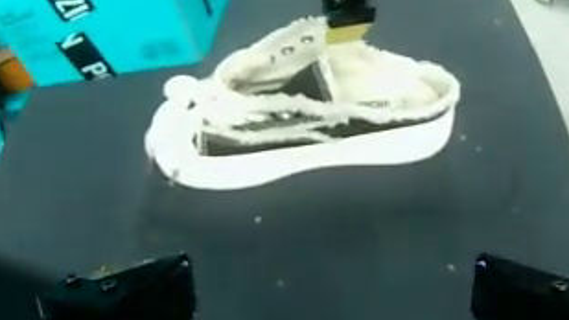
For a two-finger grasp, how wide is the shoe at (293, 105)? [cm]
11.7
At what distance from the camera does the shoebox at (105, 4) appear? [cm]
34.6
What is the distance between the camera and the shoe at (293, 105)? [cm]
24.4
How distant is the shoe at (293, 105) from the shoebox at (105, 4)? [cm]
27.0
